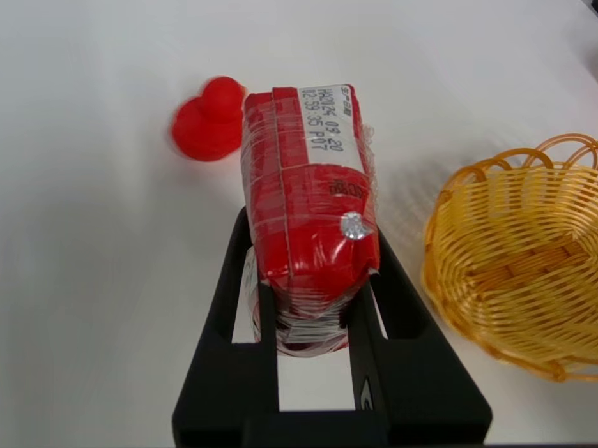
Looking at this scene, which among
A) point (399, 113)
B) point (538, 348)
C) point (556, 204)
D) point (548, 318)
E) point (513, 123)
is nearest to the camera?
point (538, 348)

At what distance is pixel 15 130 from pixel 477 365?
0.303 meters

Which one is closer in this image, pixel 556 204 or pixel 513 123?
pixel 556 204

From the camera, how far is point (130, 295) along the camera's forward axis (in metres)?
0.209

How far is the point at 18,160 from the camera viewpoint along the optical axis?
23.1 centimetres

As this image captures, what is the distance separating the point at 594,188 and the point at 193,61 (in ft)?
0.923

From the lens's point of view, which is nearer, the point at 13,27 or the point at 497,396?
the point at 497,396

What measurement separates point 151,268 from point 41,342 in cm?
6.2

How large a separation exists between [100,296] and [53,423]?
61mm

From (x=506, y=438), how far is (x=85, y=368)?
215mm

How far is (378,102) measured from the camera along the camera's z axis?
12.39 inches

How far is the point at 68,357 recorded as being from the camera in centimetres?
18.9

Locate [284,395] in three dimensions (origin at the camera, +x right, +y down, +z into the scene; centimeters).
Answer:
(-0.7, 8.5, 20.2)

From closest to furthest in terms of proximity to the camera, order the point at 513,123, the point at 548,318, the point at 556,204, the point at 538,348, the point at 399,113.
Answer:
the point at 538,348, the point at 548,318, the point at 556,204, the point at 399,113, the point at 513,123

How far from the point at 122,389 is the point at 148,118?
6.57 inches

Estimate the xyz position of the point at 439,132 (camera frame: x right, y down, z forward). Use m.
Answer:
(0.103, -0.068, 0.312)

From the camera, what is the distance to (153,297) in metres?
0.211

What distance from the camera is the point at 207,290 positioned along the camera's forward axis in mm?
219

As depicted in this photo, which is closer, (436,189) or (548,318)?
(548,318)

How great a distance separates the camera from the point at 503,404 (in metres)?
0.223

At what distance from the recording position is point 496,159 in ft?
0.786

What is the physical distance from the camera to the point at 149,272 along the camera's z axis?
217mm

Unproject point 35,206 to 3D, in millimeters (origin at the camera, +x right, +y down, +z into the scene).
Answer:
(-147, -10, 220)
